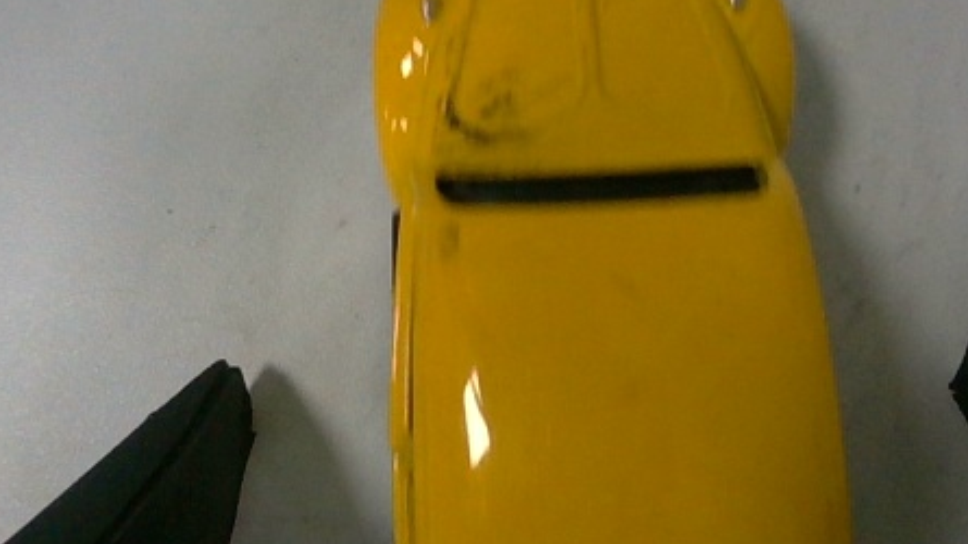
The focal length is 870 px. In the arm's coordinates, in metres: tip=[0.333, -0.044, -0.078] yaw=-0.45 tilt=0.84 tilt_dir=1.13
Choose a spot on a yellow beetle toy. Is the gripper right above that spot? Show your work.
Yellow beetle toy: pixel (610, 366)
Spot straight below the gripper: (564, 372)
Error right in the picture: about 0.002 m
Error up in the picture: about -0.002 m
Picture right, in the arm's axes = (cos(yaw), sin(yaw)) = (cos(-0.45), sin(-0.45)) = (0.900, -0.435)
Picture up, in the arm's axes = (-sin(yaw), cos(yaw)) = (0.435, 0.900)
Move = error right * picture right + error up * picture up = 0.002 * (0.900, -0.435) + (-0.002) * (0.435, 0.900) = (0.001, -0.003) m
Target = tip + move = (0.333, -0.044) + (0.001, -0.003) = (0.334, -0.047) m
Length of the move = sqrt(0.001^2 + (-0.003)^2) = 0.003 m
Lined up (within 0.02 m)? 0.003 < 0.02, so yes
